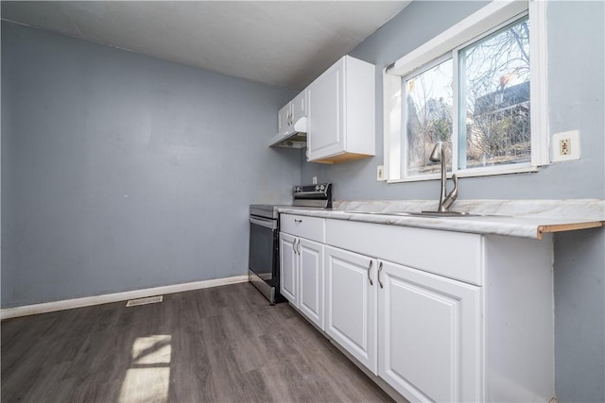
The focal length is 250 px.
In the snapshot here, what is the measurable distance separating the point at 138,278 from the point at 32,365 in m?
1.01

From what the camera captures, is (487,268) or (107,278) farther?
(107,278)

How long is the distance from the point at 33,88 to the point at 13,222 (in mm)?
1123

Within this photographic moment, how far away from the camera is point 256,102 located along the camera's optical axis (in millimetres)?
2990

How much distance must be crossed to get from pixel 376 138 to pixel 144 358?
217 centimetres

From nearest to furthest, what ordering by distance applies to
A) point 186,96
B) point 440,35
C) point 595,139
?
point 595,139 < point 440,35 < point 186,96

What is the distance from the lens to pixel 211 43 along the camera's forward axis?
2275 millimetres

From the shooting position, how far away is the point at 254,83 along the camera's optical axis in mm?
2986

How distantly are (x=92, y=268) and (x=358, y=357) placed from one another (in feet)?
7.93

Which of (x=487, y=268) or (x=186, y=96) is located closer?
(x=487, y=268)

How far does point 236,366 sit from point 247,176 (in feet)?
6.45

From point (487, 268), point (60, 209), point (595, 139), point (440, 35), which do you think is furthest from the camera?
point (60, 209)

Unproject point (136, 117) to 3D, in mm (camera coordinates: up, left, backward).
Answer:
(817, 1611, -2422)

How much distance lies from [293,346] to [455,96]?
187cm

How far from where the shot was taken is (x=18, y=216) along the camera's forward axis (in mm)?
2039

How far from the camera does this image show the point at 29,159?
6.80ft

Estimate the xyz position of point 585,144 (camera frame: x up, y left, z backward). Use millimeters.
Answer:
(220, -1096, -966)

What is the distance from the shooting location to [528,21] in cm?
116

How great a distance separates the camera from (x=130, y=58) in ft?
7.92

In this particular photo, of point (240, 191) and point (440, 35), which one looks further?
point (240, 191)

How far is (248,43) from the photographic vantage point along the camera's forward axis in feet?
7.43

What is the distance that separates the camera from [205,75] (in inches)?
107

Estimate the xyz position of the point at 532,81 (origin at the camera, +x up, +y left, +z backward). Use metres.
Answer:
(0.53, -1.02, -1.11)
